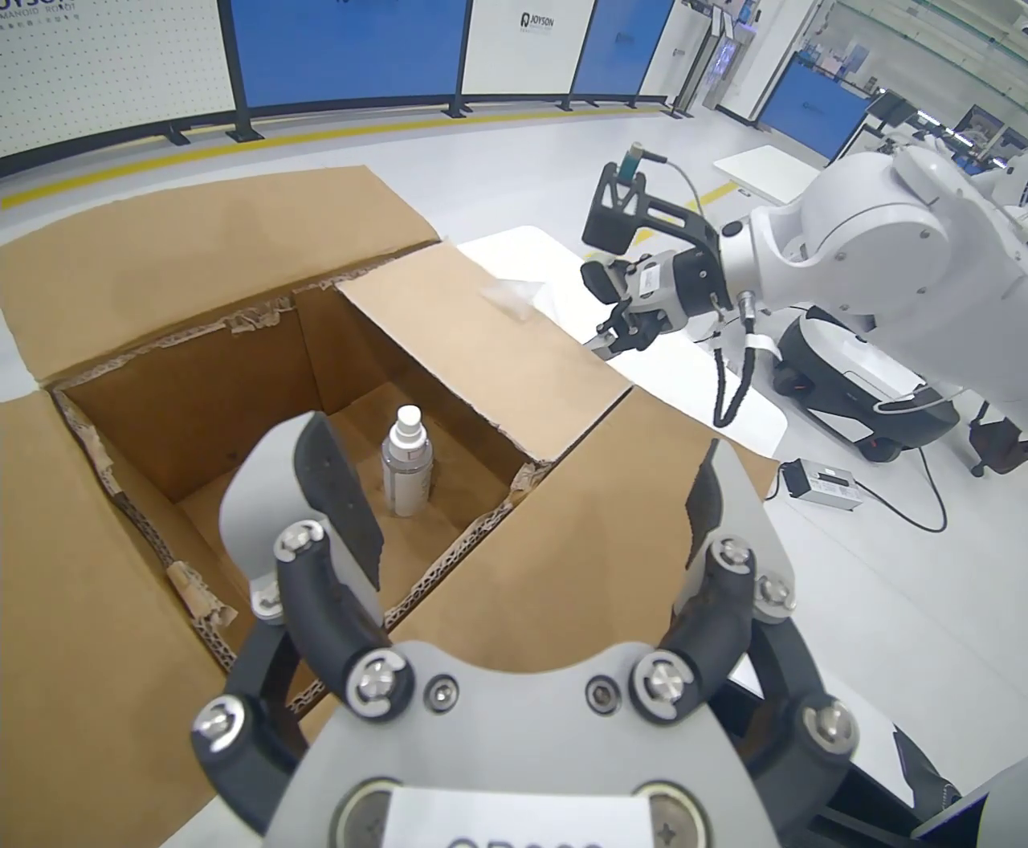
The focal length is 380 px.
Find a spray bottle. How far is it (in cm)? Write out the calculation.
Pixel: (409, 469)
Endpoints: (381, 460), (433, 460)
Size in pixels = 433 − 381 = 52 px
Real size ≈ 3.8 cm
Distance from the camera = focal length × real size / size in pixels = 380 × 3.8 / 52 = 27.8 cm
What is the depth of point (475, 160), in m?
2.346
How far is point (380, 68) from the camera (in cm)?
209.6
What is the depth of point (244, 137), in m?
1.795
